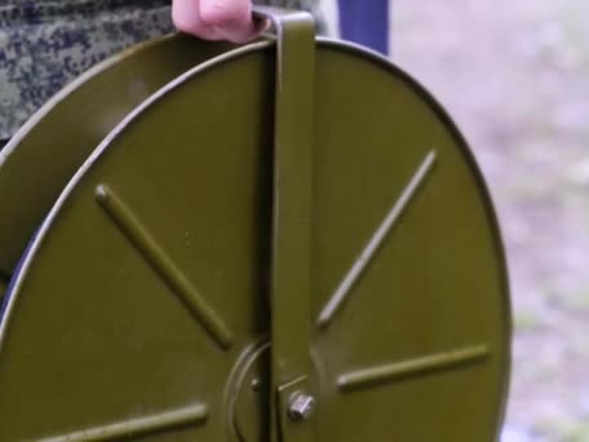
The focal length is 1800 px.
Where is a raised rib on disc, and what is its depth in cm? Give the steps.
Pixel: (376, 241)
Endpoints: (319, 326), (435, 153)
Size in the image = √((435 - 319)² + (326 - 153)²) = 208 px
Actual size ≈ 11.0 cm
Depth = focal length × actual size / size in the image = 1800 × 11.0 / 208 = 95.2 cm
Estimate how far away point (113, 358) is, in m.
0.89
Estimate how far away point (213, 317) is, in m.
0.91
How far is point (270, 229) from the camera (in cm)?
91.7
